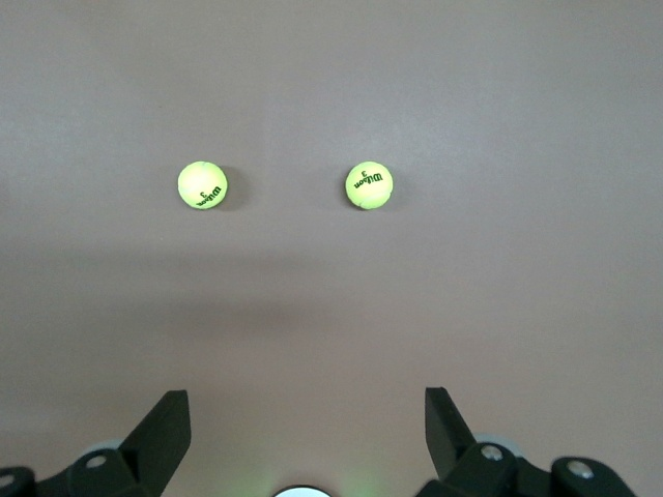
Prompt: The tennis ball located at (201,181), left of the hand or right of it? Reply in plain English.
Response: That's left.

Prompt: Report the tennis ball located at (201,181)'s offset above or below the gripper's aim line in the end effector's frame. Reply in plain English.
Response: Estimate: 0.108 metres up.

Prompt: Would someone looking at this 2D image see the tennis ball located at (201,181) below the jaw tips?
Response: No.

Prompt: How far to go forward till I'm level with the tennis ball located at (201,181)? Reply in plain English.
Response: Roughly 0.403 metres ahead of the tips.

